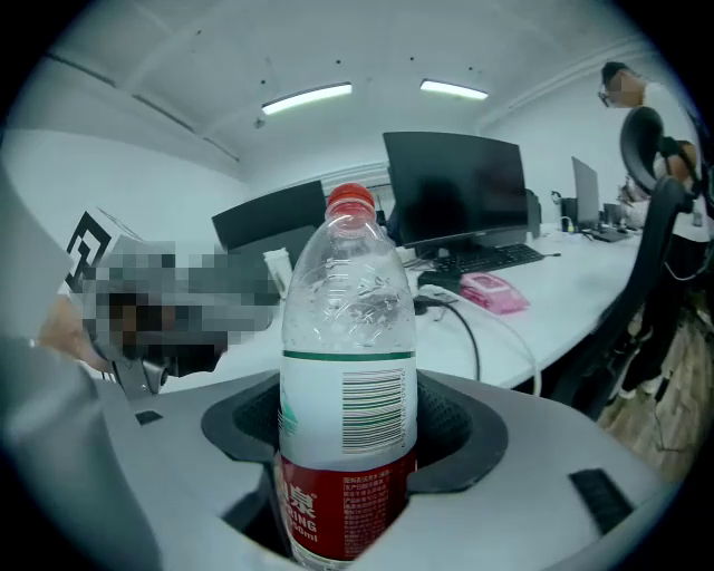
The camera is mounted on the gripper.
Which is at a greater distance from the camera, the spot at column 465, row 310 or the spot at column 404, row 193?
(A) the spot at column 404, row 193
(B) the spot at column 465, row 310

A

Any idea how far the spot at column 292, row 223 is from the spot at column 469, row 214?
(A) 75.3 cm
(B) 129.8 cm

A

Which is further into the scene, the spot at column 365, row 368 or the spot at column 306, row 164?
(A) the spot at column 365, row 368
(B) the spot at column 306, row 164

B

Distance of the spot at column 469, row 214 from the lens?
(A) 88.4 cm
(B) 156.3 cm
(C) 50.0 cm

C

